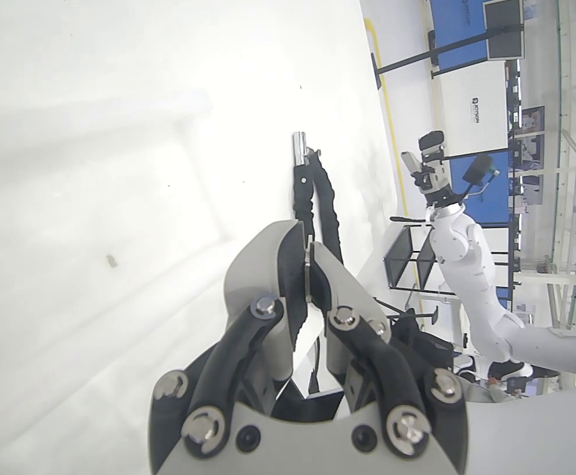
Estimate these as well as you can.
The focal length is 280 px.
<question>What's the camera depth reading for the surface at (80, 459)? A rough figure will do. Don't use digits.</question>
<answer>Twenty-one centimetres</answer>
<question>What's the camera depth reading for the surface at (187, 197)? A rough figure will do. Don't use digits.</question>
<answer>Twenty-seven centimetres</answer>
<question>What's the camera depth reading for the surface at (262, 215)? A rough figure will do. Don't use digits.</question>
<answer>Thirty-seven centimetres</answer>
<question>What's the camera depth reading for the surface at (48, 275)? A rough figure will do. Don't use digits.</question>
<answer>Nineteen centimetres</answer>
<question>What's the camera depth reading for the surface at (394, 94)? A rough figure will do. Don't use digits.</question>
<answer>Two hundred ninety-six centimetres</answer>
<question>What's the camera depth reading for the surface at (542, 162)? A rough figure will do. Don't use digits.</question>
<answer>Three hundred eighty-seven centimetres</answer>
